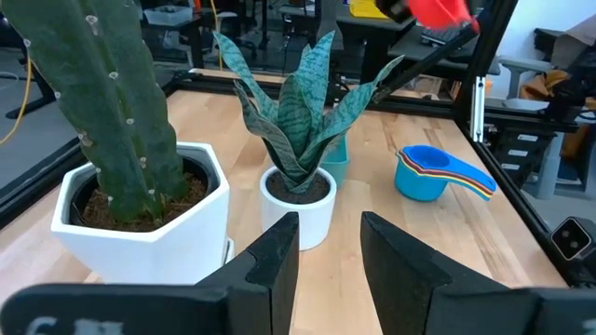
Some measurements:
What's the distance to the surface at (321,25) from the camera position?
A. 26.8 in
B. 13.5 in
A
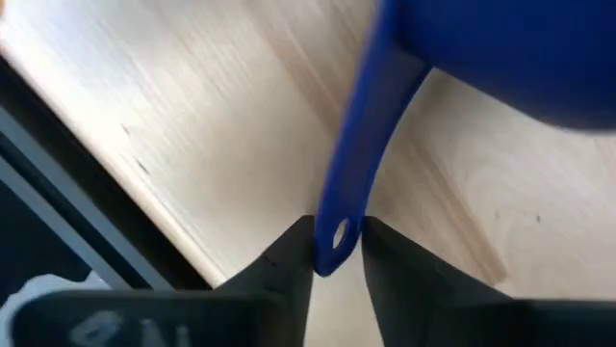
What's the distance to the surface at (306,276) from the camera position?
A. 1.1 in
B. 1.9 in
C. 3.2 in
C
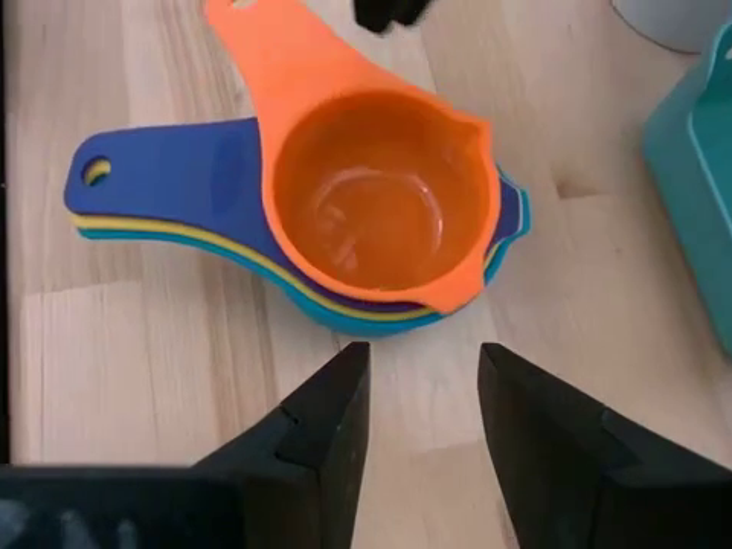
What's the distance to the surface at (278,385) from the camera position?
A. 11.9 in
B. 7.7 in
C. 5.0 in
B
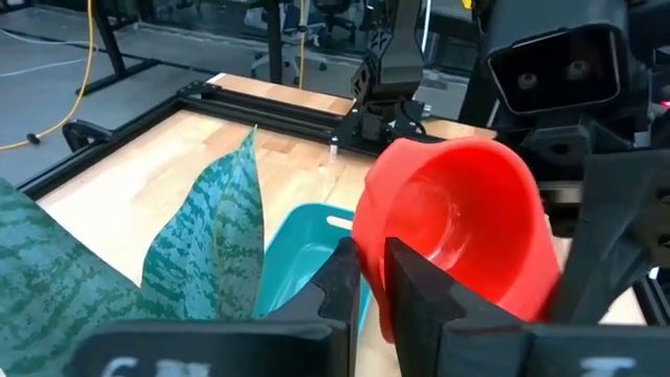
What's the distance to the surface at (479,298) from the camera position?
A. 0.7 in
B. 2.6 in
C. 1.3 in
B
